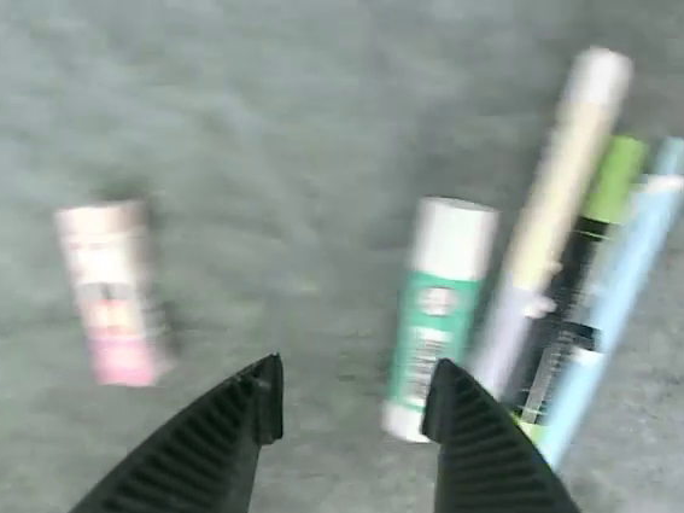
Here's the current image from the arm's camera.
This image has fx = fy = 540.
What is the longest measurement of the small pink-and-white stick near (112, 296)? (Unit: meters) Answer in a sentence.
At full length, the small pink-and-white stick near (112, 296) measures close to 0.060 m.
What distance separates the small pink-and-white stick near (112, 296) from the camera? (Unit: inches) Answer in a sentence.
The distance between the lens and the small pink-and-white stick near (112, 296) is 6.7 in.
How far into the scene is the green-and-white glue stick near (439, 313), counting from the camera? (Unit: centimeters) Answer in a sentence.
Relative to the camera, the green-and-white glue stick near (439, 313) sits at a depth of 17.9 cm.
